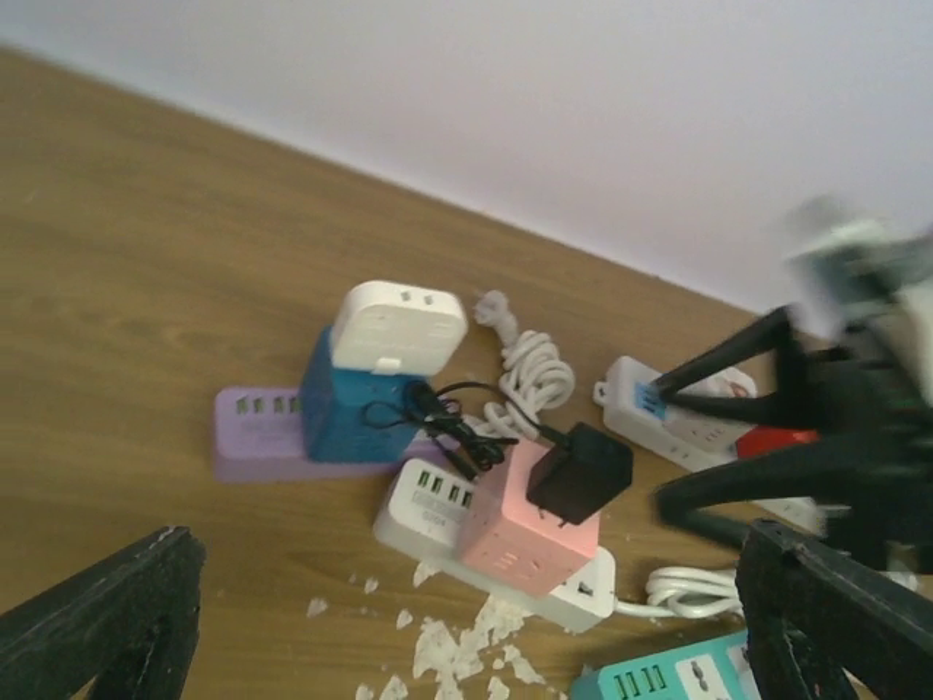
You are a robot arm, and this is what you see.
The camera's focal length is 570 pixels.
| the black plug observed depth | 28 cm |
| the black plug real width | 4 cm |
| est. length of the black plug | 5 cm |
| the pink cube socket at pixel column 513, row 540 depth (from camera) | 31 cm |
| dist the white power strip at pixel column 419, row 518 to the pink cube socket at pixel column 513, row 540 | 7 cm |
